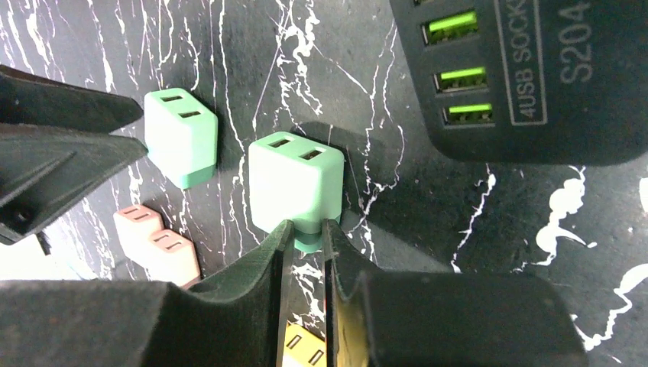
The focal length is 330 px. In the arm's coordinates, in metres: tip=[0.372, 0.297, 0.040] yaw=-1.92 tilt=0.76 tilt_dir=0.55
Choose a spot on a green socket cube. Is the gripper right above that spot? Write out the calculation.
Green socket cube: at (181, 122)
Going straight down, the gripper lands at: (307, 226)
Gap right in the picture: about -0.084 m
Gap up in the picture: about 0.035 m
Picture right, in the arm's axes = (cos(yaw), sin(yaw)) = (cos(-1.92), sin(-1.92)) = (-0.342, -0.940)
Picture up, in the arm's axes = (-sin(yaw), cos(yaw)) = (0.940, -0.342)
Move = gap right * picture right + gap up * picture up = -0.084 * (-0.342, -0.940) + 0.035 * (0.940, -0.342) = (0.062, 0.067) m
Target = tip + move = (0.372, 0.297) + (0.062, 0.067) = (0.434, 0.364) m
Distance to move = sqrt(0.062^2 + 0.067^2) = 0.091 m
Lined up (within 0.02 m)? 0.091 >= 0.02, so no
